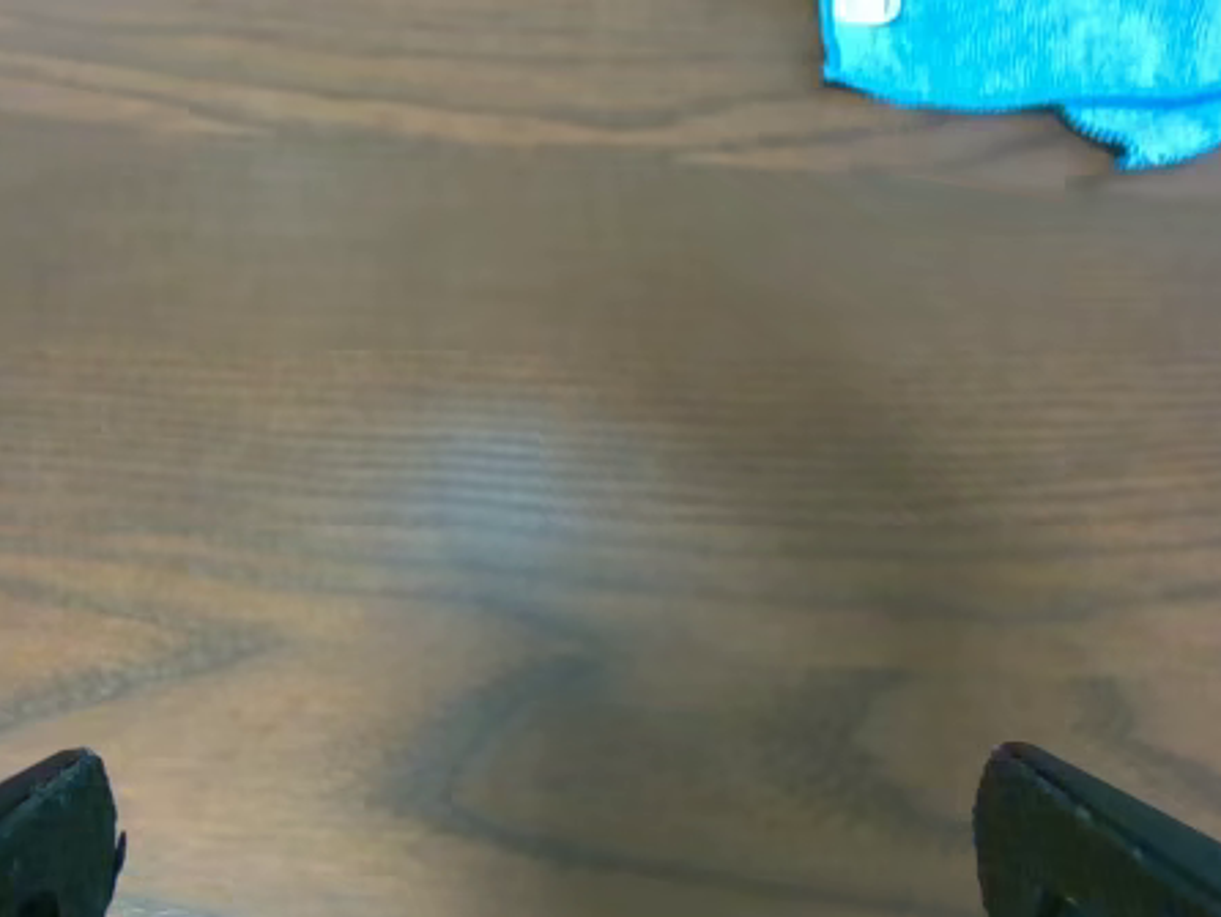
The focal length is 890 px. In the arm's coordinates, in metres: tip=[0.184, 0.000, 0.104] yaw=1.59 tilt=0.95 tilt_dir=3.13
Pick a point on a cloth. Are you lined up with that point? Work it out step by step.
Cloth: at (1162, 72)
Spot straight below the gripper: (505, 907)
Offset right in the picture ≈ 0.232 m
Offset up in the picture ≈ 0.279 m
Picture right, in the arm's axes = (cos(yaw), sin(yaw)) = (cos(1.59), sin(1.59)) = (-0.019, 1.000)
Picture up, in the arm's axes = (-sin(yaw), cos(yaw)) = (-1.000, -0.019)
Move = offset right × picture right + offset up × picture up = 0.232 × (-0.019, 1.000) + 0.279 × (-1.000, -0.019) = (-0.283, 0.227) m
New position = tip + move = (0.184, 0.000) + (-0.283, 0.227) = (-0.099, 0.227) m
Length of the move = √((-0.283)² + 0.227²) = 0.363 m
Lined up (within 0.02 m)? 0.363 ≥ 0.02, so no
